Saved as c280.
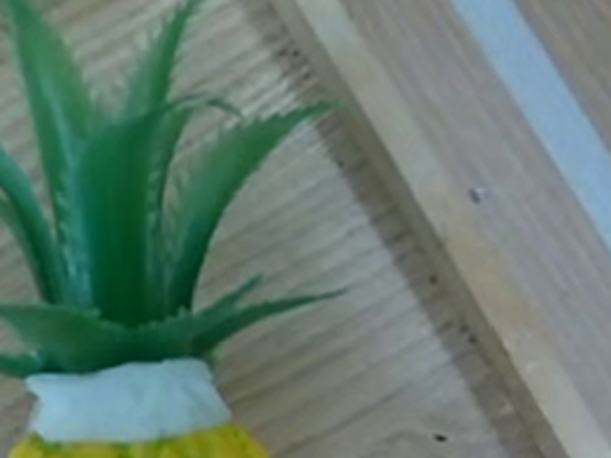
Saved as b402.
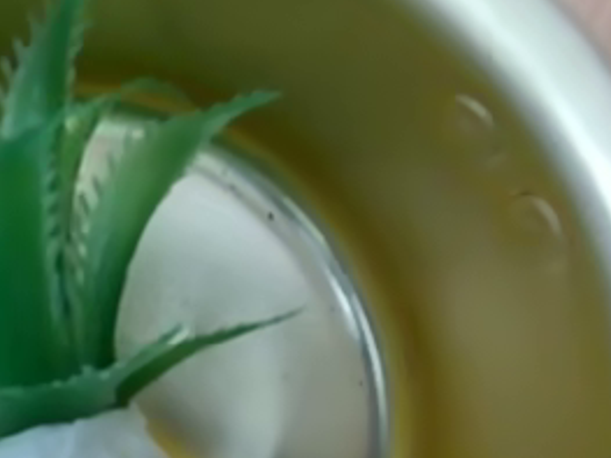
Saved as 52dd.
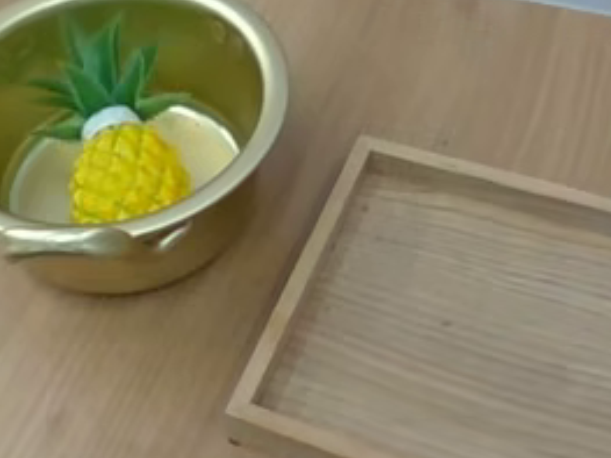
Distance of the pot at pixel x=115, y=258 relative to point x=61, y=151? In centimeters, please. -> 13.4
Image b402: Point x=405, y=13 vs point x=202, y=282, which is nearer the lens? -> point x=405, y=13
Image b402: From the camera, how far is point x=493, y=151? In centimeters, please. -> 13.4
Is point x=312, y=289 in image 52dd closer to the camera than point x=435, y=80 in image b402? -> no
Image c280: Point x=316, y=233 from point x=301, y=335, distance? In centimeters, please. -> 2.2
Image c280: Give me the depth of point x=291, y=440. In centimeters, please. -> 18.6
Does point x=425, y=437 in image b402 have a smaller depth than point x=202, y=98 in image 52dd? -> yes
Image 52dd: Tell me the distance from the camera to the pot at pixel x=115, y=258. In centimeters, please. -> 35.0
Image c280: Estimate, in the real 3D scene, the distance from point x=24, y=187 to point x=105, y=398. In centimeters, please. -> 3.9
